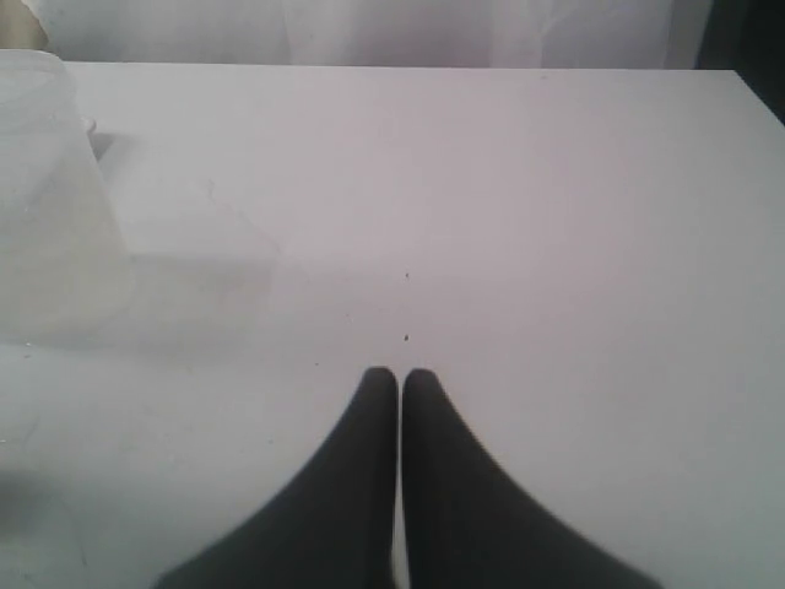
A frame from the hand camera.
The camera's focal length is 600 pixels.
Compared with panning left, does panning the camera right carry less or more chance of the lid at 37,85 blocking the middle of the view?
Less.

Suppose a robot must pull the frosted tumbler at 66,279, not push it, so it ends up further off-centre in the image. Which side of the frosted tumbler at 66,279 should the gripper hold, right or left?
Left.

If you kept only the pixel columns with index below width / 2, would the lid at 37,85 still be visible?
Yes.

